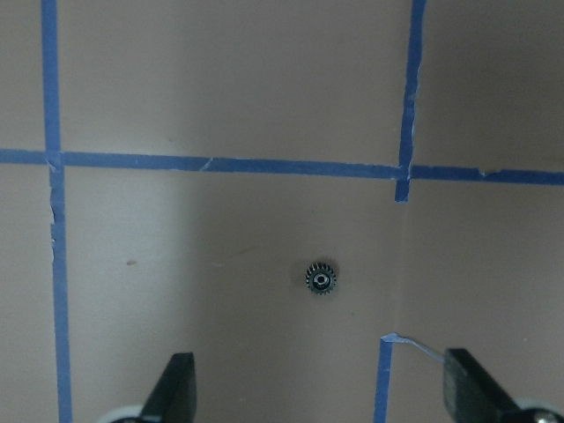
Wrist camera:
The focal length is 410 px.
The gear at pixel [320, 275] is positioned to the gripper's right.
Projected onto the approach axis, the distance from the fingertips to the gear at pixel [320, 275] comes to 5.4 inches.
